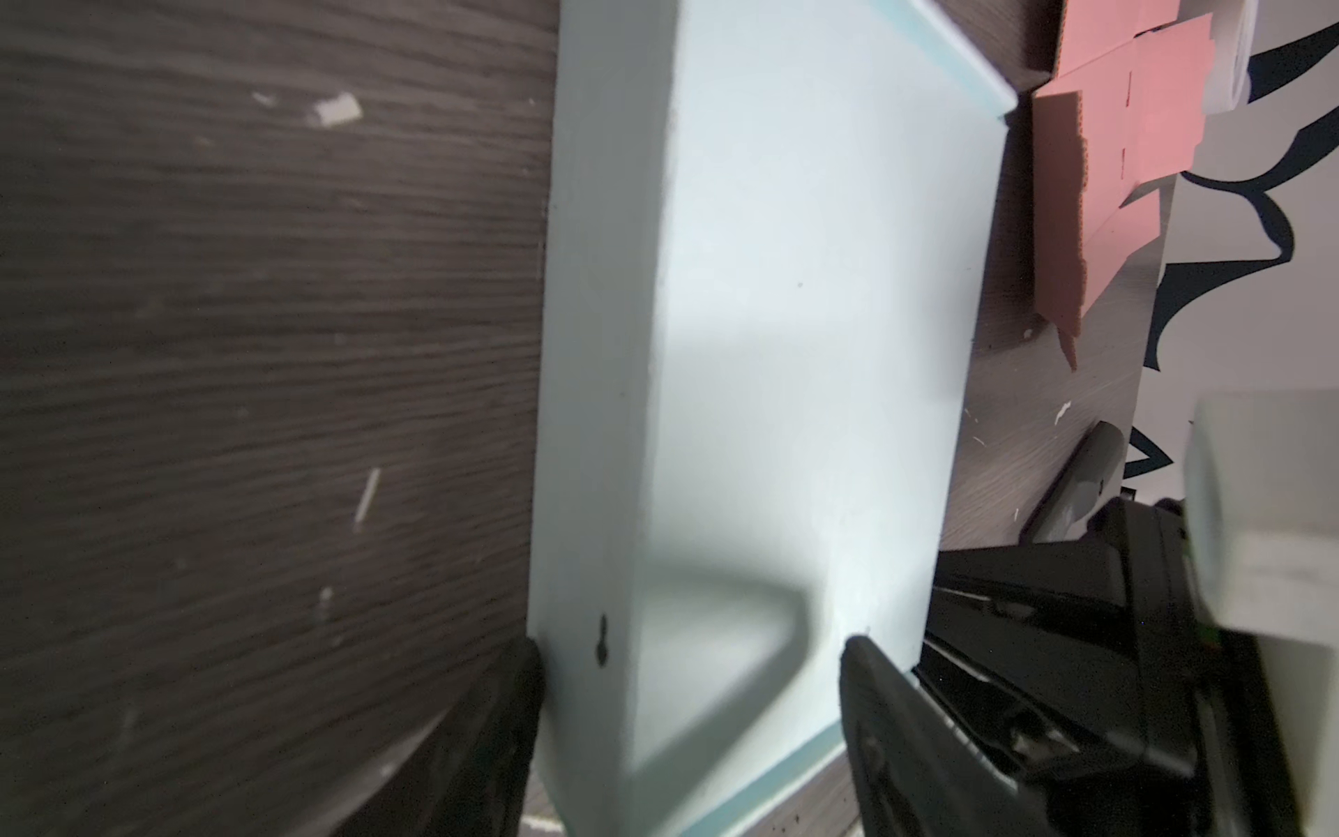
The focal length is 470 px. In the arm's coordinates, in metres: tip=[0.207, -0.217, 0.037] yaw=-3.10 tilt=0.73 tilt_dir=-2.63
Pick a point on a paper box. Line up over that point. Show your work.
Paper box: at (796, 291)
Where the gripper would land: (682, 670)
Offset right in the picture ~ 0.015 m
Offset up in the picture ~ 0.069 m
Picture right, in the arm's axes = (cos(yaw), sin(yaw)) = (cos(-3.10), sin(-3.10)) = (-0.999, -0.042)
Picture up, in the arm's axes = (-sin(yaw), cos(yaw)) = (0.042, -0.999)
Move = offset right * picture right + offset up * picture up = 0.015 * (-0.999, -0.042) + 0.069 * (0.042, -0.999) = (-0.012, -0.070) m
New position = tip + move = (0.207, -0.217) + (-0.012, -0.070) = (0.195, -0.287) m
Length of the move = sqrt((-0.012)**2 + (-0.070)**2) = 0.071 m
Already lined up (within 0.02 m)? 0.071 >= 0.02, so no
